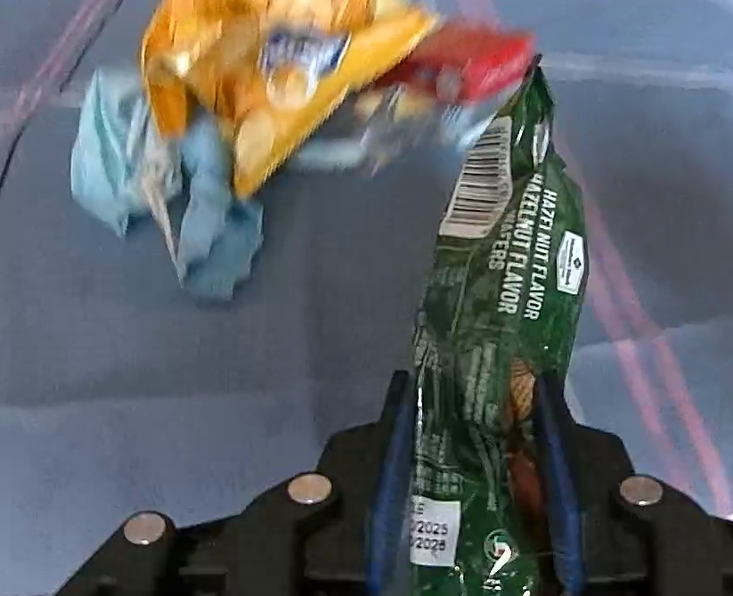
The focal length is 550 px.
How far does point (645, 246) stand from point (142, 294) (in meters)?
0.231

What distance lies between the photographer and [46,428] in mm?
187

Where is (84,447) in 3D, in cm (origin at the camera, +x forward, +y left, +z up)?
(18.3, 10.9, -5.7)

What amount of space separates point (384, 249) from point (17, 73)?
0.357m

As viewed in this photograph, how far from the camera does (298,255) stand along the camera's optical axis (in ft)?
0.777

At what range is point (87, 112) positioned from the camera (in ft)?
0.798

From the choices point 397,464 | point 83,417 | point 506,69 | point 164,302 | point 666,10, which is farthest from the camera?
point 666,10

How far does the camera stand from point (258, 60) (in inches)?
8.86

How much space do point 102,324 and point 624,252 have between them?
23.6cm

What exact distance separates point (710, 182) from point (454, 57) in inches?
6.43

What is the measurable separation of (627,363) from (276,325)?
0.139 m

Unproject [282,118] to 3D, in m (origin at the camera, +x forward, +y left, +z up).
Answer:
(0.237, 0.040, 0.080)

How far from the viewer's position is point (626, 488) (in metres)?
0.072

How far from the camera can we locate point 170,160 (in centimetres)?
24.5

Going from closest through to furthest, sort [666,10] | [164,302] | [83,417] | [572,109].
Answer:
[83,417] < [164,302] < [572,109] < [666,10]

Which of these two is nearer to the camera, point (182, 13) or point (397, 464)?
point (397, 464)

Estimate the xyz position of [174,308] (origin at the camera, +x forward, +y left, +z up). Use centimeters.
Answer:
(22.1, 8.1, -0.5)

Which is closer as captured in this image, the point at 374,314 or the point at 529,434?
the point at 529,434

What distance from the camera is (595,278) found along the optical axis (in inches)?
8.83

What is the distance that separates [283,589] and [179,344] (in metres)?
0.163

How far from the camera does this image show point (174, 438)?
0.185m

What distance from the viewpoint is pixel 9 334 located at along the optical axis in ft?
0.699

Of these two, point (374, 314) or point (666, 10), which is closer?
point (374, 314)
